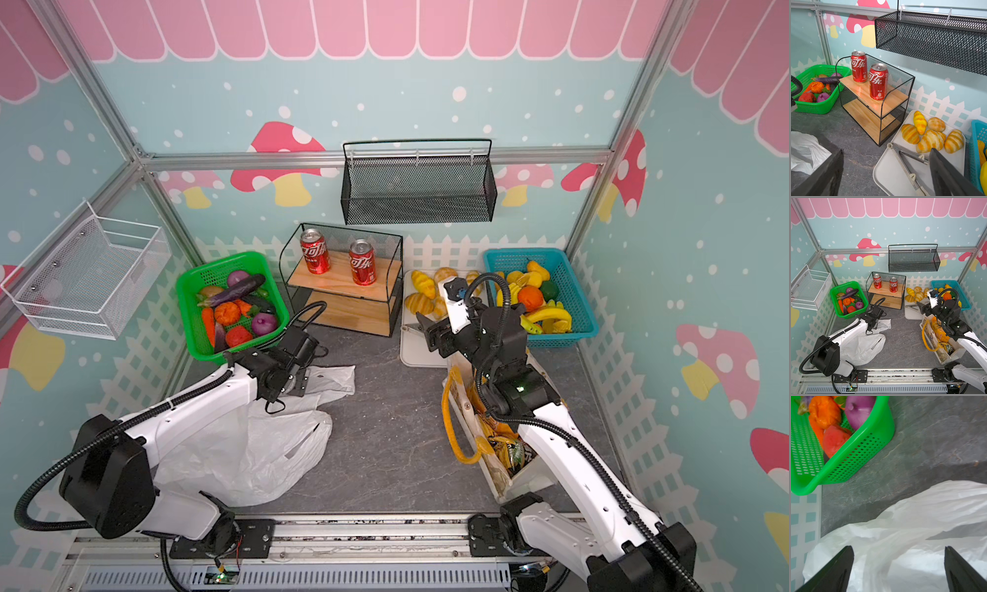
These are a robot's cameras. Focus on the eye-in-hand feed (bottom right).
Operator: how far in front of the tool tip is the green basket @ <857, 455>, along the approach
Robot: About 15.0 centimetres, forward only.
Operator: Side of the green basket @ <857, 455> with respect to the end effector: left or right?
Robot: My answer: left.
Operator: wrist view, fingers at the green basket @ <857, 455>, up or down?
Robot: Up in the wrist-cam view.
